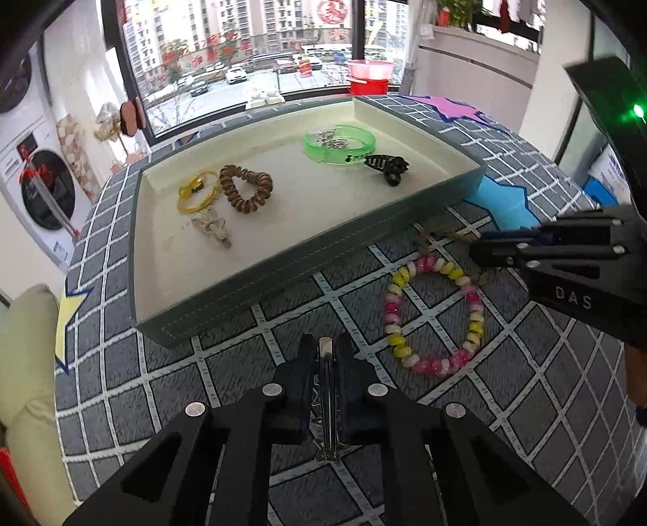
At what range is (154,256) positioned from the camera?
0.549 feet

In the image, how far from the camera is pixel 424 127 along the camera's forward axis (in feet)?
0.749

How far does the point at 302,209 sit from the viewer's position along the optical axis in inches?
7.41

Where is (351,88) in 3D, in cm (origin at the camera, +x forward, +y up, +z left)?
(157.2, 134.0, -21.0)

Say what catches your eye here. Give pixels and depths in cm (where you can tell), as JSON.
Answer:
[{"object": "brown coiled hair tie", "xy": [245, 188]}, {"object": "slim silver metal hair clip", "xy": [326, 389], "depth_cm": 10.9}]

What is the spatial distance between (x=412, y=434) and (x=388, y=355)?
7.2cm

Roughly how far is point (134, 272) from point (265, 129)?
0.712 ft

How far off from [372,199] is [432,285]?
0.086 meters

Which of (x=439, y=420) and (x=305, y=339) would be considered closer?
(x=439, y=420)

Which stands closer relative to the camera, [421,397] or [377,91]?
[421,397]

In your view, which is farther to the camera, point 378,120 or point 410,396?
point 378,120

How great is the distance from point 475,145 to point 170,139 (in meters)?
1.992

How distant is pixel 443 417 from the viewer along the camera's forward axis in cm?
5.7

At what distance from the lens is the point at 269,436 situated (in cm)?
5.8

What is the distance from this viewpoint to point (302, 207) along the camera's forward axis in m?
0.190

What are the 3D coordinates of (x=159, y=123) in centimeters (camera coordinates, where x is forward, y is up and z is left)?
(140.4, 109.7, 125.7)

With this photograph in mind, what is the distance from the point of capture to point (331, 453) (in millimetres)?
92

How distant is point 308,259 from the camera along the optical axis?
0.139 metres
